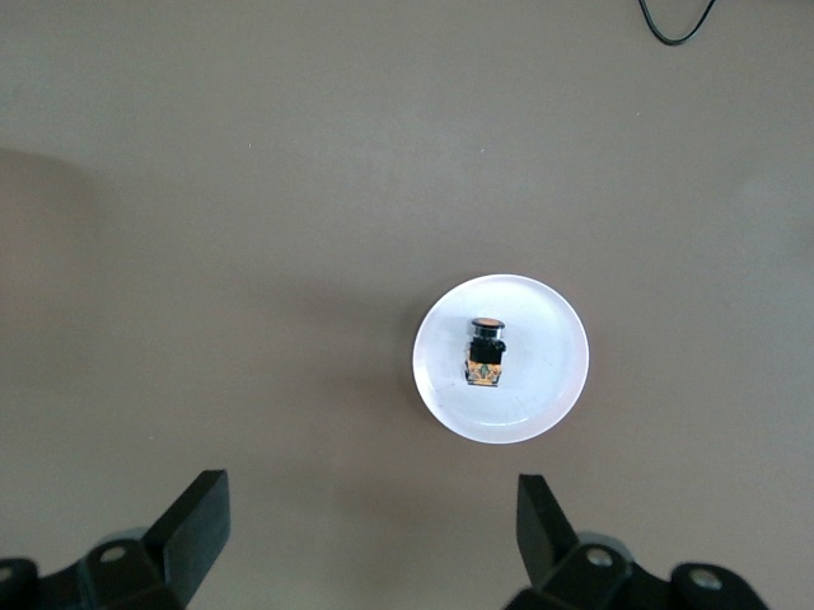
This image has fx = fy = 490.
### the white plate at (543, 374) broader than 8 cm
yes

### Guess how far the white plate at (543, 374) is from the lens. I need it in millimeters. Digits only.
533

